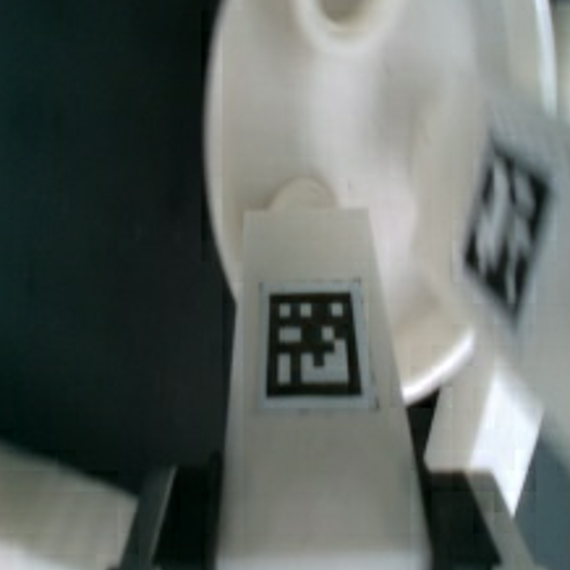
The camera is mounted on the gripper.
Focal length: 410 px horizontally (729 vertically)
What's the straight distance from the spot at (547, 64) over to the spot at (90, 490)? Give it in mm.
193 millimetres
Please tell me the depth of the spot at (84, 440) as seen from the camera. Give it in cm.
17.9 centimetres
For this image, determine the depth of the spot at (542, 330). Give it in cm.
8.3 centimetres
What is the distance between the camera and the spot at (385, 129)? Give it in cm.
14.2 centimetres
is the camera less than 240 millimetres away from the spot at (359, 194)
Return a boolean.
true
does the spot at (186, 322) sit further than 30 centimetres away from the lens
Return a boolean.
false
